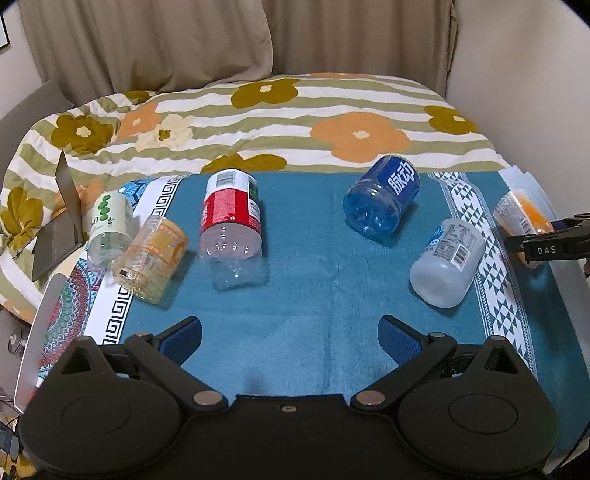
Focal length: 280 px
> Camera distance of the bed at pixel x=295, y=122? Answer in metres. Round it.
Somewhere near 0.76 metres.
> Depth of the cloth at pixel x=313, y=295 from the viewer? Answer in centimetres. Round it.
Estimated at 26 centimetres.
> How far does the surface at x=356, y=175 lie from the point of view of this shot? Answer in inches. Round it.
That's 14 inches.
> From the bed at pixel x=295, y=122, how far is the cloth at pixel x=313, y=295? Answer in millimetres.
The distance is about 664 millimetres.
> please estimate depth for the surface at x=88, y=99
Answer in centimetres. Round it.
Estimated at 102 centimetres.
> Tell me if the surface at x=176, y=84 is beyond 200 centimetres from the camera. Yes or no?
no
